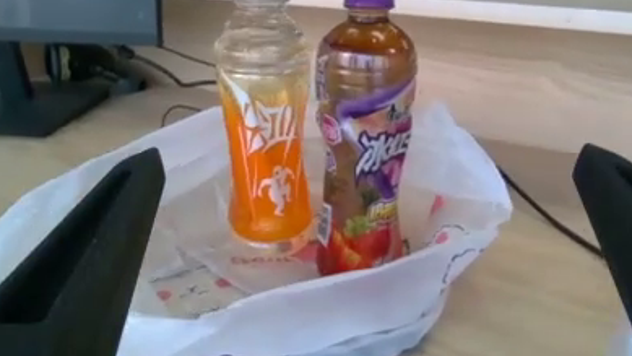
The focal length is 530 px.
### How far away does the spot at <517, 230> sit from the point where this was shot?
471 mm

### How far away does the spot at <606, 85> sit from the point where this was shot?
570 mm

### How far away does the spot at <252, 225> sit from the point where this was shot?
423 mm

### How far away does the spot at <143, 18> sit from the point where this was shot?
652 mm

### How far away does the spot at <473, 236> sit from the point where this was shot?
353 mm

